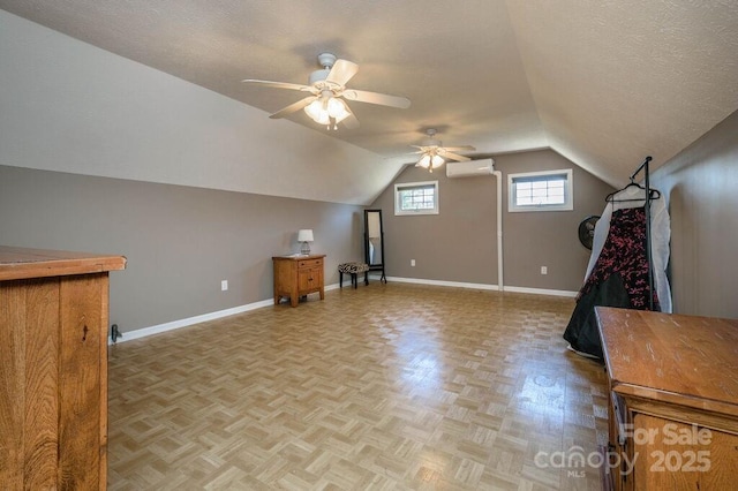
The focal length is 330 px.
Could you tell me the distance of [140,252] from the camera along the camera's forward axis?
349 centimetres

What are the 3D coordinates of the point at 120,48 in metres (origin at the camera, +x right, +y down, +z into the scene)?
(-1.74, -1.37, 2.29)

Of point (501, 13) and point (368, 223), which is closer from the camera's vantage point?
point (501, 13)

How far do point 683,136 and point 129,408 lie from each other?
373cm

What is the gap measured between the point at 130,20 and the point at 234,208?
265 centimetres

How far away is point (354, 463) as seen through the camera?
1552mm

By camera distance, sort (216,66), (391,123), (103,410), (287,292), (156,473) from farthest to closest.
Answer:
(287,292) > (391,123) > (216,66) > (156,473) > (103,410)

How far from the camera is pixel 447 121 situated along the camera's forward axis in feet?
12.6

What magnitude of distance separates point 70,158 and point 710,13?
4124mm

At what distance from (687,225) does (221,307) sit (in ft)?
15.2

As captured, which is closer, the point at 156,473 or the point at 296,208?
the point at 156,473

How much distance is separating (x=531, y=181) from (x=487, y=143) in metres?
1.27

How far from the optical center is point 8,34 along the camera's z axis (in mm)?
1974

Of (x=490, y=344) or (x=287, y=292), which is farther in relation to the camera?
(x=287, y=292)

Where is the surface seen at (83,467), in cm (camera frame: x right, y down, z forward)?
(-64, 50, 73)

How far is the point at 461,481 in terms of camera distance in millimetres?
1435

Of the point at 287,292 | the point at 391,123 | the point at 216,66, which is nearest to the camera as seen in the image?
the point at 216,66

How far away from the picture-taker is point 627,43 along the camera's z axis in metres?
1.36

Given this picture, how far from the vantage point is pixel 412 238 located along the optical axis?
668 centimetres

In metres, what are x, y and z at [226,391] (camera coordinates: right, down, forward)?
(-0.99, 1.01, 2.27)

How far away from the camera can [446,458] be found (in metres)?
1.58

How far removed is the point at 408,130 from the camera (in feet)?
13.8

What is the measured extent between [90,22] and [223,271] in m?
2.88
